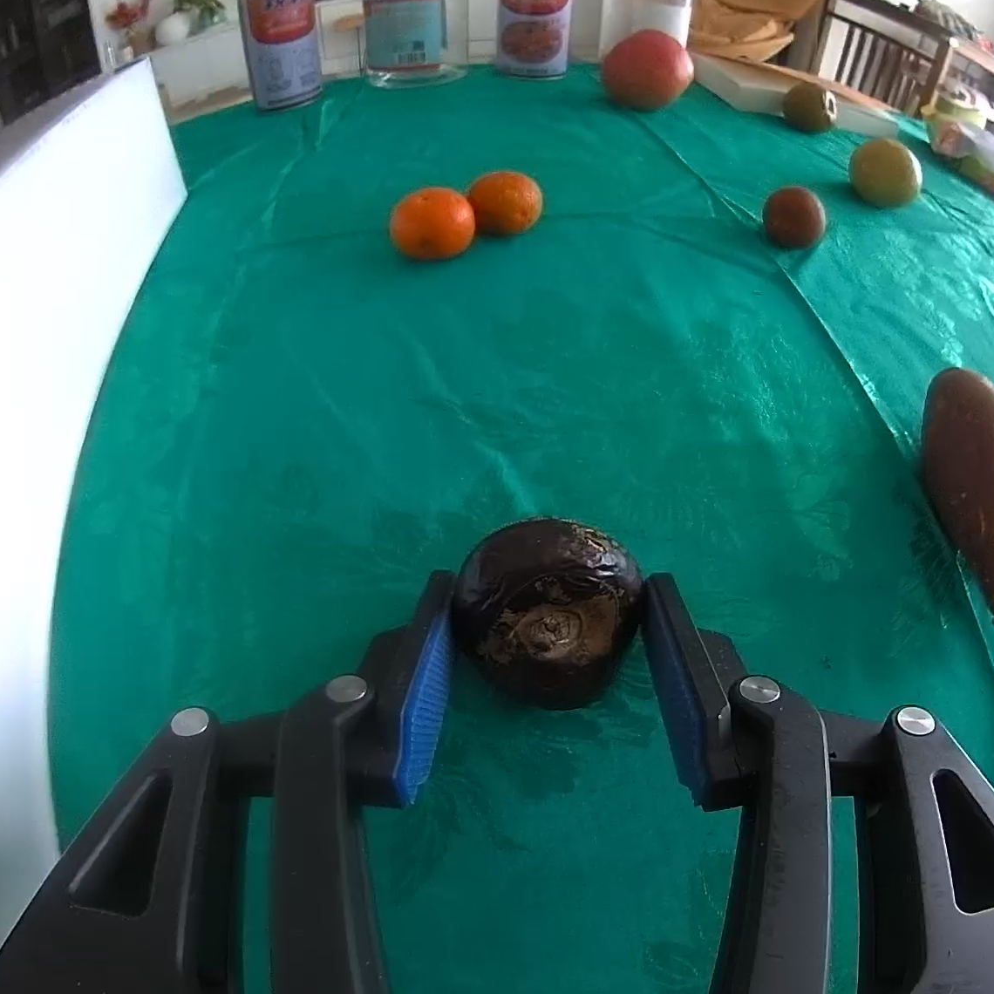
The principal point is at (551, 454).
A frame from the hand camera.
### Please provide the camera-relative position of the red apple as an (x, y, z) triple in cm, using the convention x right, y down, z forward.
[7.1, -26.2, 30.1]

